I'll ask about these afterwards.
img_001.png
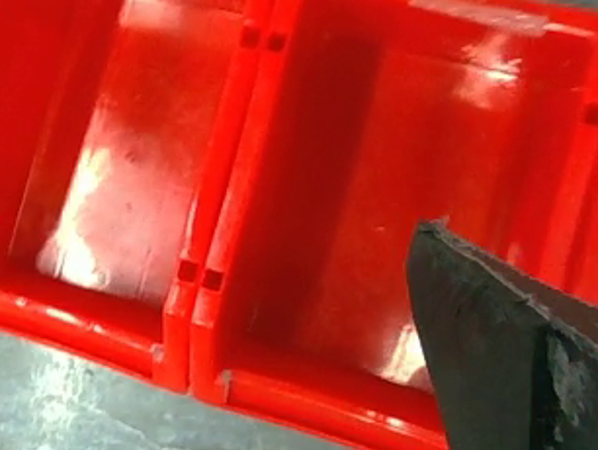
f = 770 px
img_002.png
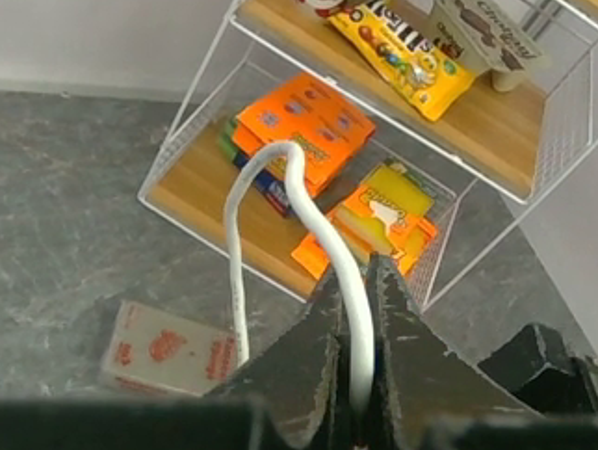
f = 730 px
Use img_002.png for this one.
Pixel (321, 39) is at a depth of 0.61 m.
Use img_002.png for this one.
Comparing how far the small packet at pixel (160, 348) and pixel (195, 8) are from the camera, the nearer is the small packet at pixel (160, 348).
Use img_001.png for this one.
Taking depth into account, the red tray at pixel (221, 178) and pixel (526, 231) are 0.12 m apart.
